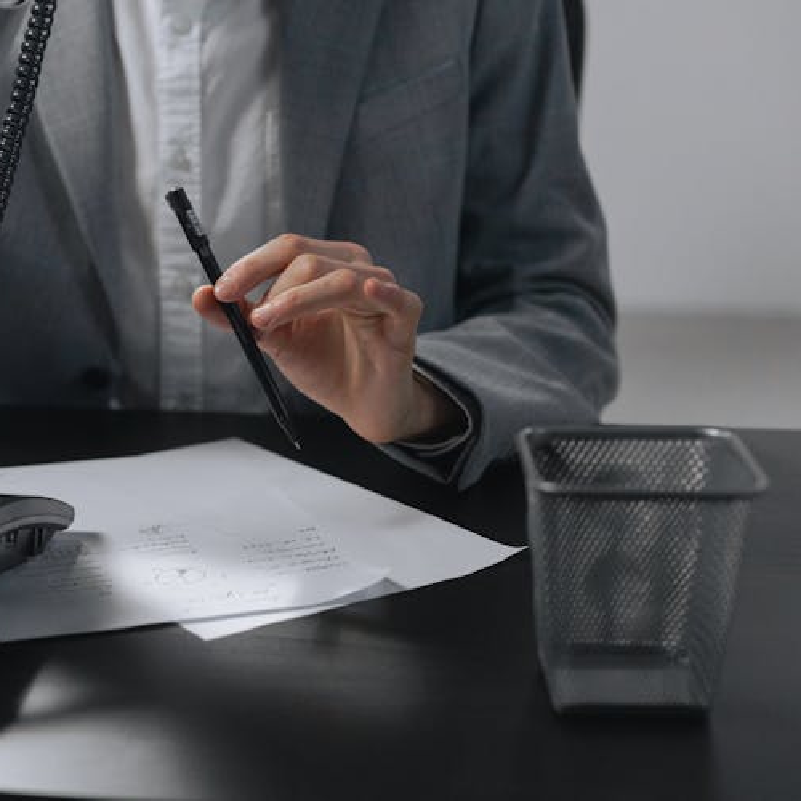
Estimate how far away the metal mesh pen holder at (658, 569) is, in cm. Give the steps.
Edges: (642, 425), (642, 709)
Actual span ≈ 11.8 cm
Span in pixels = 709 − 425 = 284 px
Focal length ≈ 1470 px
Distance = focal length × actual span ÷ span in pixels = 1470 × 11.8 ÷ 284 = 61.1 cm
